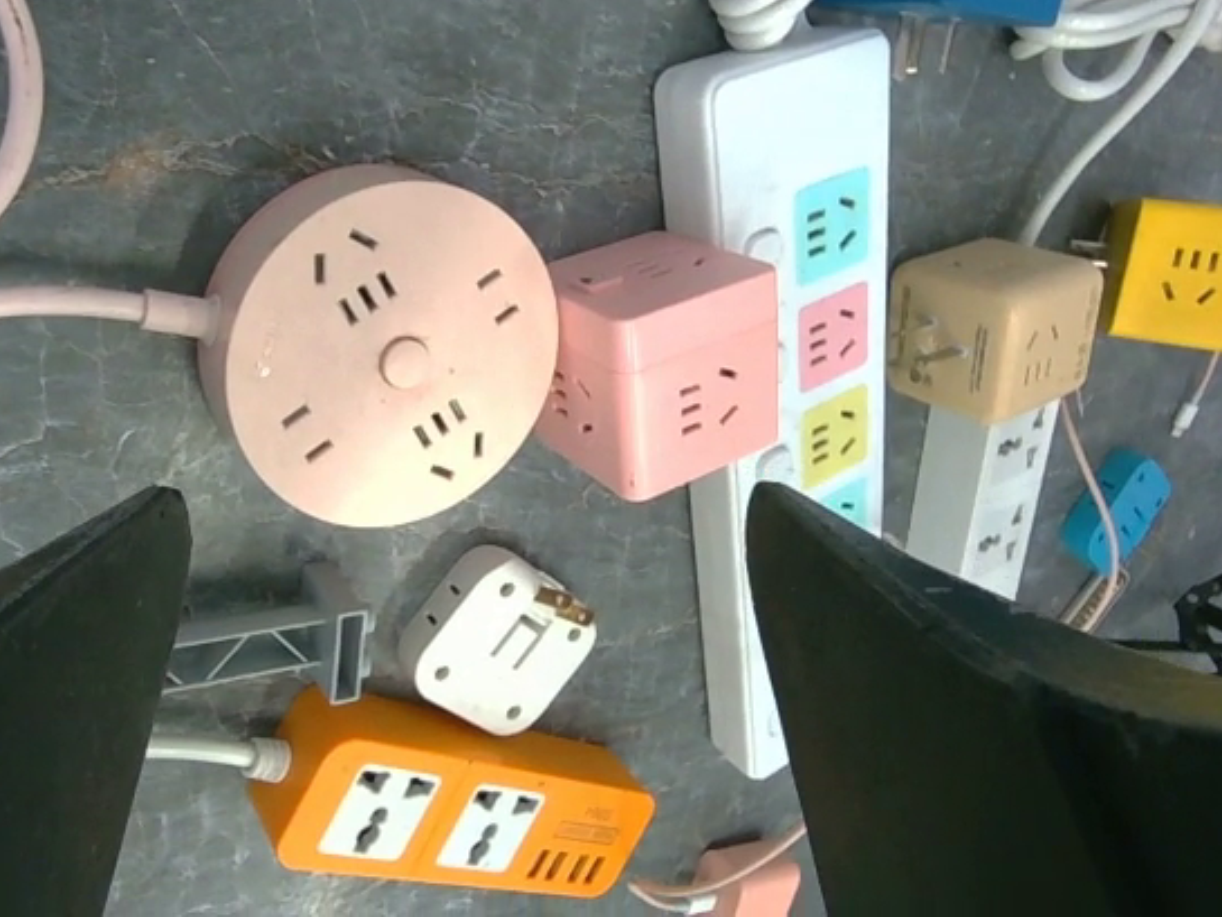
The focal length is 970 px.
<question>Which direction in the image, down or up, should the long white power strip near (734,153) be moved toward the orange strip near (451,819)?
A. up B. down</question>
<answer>B.</answer>
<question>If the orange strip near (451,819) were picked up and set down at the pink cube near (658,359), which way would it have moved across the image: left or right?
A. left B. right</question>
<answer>B.</answer>
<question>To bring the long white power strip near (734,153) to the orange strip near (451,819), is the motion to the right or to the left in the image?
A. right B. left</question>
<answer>B.</answer>
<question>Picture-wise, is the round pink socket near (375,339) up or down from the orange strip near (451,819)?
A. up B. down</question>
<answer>A.</answer>
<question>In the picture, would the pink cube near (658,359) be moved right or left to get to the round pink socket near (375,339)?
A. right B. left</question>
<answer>B.</answer>
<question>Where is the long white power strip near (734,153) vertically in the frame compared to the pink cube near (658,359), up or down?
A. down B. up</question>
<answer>B.</answer>
